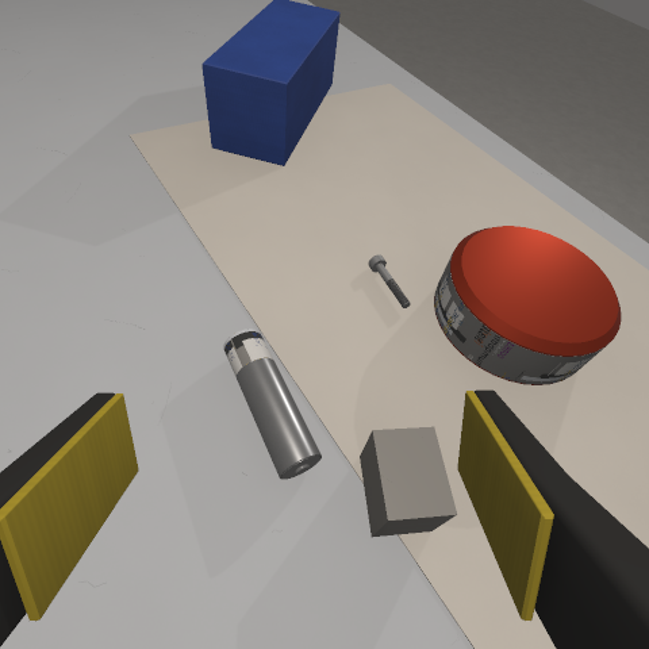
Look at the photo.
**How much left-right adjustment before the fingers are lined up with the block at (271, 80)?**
left 1.1in

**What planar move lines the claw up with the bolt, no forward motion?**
right 1.6in, up 0.1in

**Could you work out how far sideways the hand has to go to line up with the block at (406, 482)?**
right 1.4in

